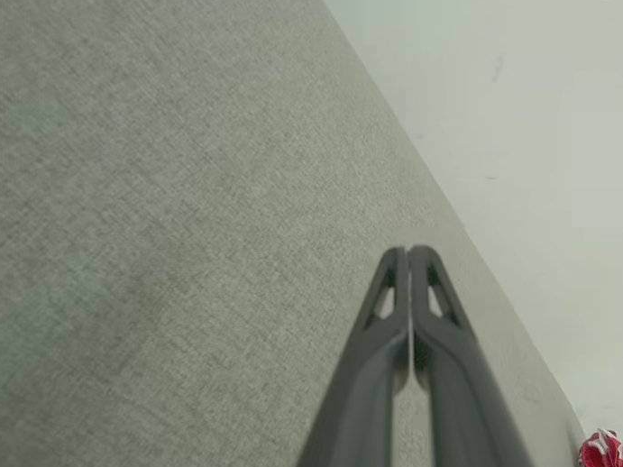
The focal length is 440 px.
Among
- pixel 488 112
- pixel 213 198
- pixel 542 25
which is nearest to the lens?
pixel 213 198

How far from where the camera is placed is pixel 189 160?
6.65 inches

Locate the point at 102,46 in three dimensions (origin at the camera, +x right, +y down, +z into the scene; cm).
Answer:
(-7.0, -6.3, 15.6)

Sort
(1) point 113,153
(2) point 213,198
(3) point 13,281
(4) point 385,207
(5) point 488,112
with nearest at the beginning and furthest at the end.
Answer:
(3) point 13,281 < (1) point 113,153 < (2) point 213,198 < (4) point 385,207 < (5) point 488,112

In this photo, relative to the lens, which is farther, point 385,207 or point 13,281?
point 385,207

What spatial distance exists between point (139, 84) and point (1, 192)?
0.060 m

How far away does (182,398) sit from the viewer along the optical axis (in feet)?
0.474

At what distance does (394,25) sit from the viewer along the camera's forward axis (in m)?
0.566

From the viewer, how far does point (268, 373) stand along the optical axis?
169 mm

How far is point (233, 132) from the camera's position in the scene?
190 millimetres

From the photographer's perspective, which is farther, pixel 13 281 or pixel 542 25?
pixel 542 25

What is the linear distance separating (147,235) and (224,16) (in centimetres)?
12.0

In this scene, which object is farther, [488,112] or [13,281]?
[488,112]

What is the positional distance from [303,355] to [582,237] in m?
0.692

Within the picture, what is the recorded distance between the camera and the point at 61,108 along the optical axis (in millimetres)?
140

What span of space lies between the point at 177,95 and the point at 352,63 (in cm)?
18.6

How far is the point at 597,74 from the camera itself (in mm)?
520

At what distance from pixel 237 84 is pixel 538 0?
479 millimetres

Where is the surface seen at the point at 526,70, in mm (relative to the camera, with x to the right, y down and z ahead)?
(290, -222, 547)

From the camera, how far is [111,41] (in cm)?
15.9

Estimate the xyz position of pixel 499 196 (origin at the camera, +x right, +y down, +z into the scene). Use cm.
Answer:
(30.9, -5.9, 69.2)

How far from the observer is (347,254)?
223 millimetres

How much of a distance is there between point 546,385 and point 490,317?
17.4 centimetres
